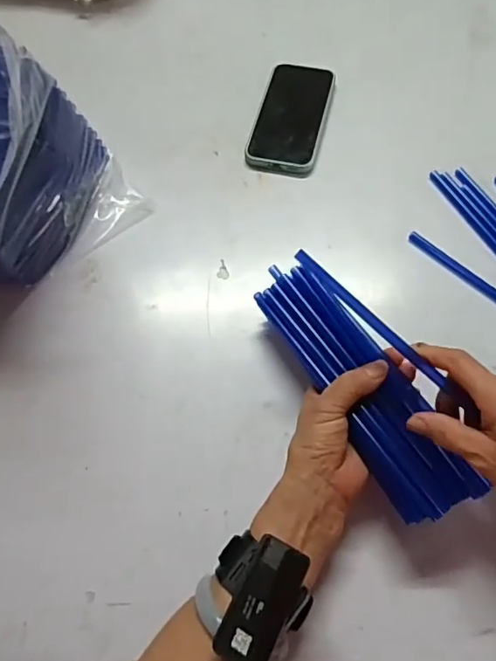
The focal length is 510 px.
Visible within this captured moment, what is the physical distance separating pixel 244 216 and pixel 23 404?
28.0cm

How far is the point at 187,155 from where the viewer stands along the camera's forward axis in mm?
576

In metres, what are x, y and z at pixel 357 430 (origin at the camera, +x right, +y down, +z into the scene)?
(0.082, 0.074, 0.381)

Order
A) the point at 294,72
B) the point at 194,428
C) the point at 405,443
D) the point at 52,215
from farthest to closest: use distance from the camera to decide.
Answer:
the point at 294,72, the point at 52,215, the point at 194,428, the point at 405,443

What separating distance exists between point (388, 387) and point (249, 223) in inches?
9.41

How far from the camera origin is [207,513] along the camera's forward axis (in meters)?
0.416

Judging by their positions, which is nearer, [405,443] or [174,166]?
[405,443]

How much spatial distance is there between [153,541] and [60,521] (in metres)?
0.079

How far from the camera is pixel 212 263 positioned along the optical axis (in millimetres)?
511

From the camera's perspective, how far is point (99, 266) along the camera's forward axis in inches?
20.38

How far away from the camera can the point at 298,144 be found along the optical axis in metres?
0.553

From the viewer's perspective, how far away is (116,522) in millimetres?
418

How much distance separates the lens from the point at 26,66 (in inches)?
17.23

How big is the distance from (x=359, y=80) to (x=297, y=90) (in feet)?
0.275

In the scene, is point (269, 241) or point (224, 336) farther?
point (269, 241)

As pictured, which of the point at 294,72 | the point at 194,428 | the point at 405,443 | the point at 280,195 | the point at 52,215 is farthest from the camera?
the point at 294,72

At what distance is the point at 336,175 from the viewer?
0.546 metres

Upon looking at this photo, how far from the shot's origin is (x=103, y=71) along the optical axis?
632 mm

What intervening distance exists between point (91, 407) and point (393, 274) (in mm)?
309

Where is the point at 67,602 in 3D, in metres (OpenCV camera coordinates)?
(-0.134, 0.203, 0.394)

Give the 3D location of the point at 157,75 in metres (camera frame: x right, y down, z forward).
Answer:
(-0.114, -0.321, 0.631)

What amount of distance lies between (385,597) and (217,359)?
0.757 ft
